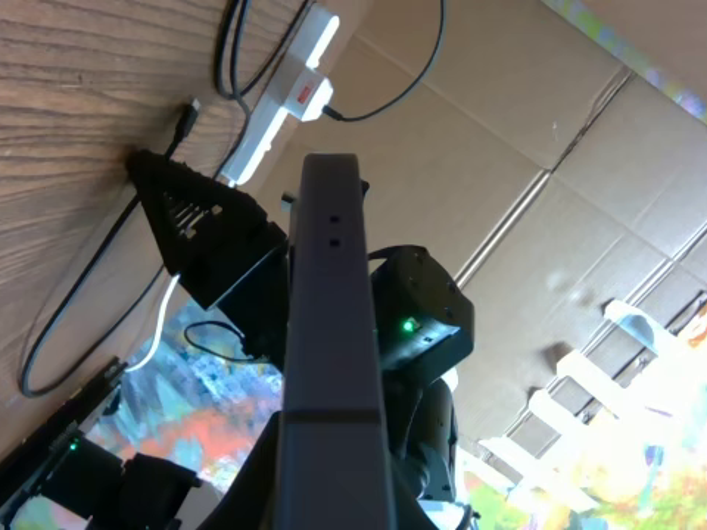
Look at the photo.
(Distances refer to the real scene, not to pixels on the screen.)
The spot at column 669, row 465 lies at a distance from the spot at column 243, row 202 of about 1240 mm.
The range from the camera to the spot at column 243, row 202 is 285 mm.
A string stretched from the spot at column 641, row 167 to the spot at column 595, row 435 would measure 595 mm.
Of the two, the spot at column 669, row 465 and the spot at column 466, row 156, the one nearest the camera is the spot at column 466, row 156.
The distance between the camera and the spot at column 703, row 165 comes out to 907 mm.
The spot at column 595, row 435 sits 1096 mm from the camera.
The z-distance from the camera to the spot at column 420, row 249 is 288 mm.
